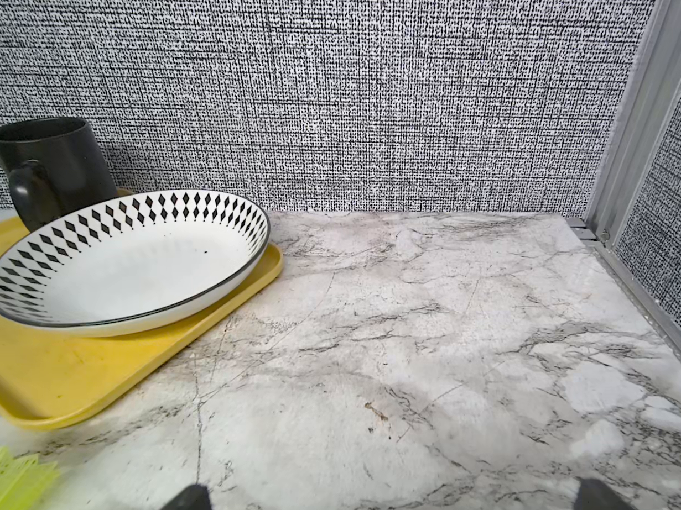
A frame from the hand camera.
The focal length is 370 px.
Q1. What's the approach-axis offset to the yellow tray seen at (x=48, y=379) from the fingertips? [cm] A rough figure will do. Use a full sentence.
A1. For the fingertips to be even with the yellow tray, the arm must advance 14 centimeters.

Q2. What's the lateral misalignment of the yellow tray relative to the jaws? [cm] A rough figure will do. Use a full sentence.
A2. Seen from the wrist camera, the yellow tray is offset from the fingertips by 24 centimeters left.

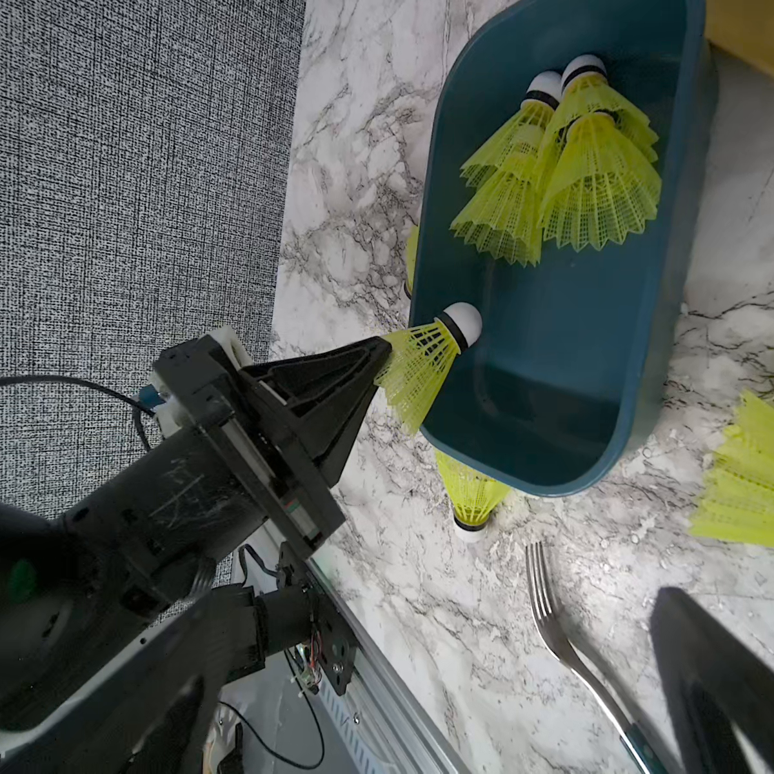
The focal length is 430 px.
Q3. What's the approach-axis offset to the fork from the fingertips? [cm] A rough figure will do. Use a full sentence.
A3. For the fingertips to be even with the fork, the arm must advance 11 centimeters.

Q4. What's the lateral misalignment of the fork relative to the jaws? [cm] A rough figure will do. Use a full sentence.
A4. Seen from the wrist camera, the fork is offset from the fingertips by 7 centimeters right.

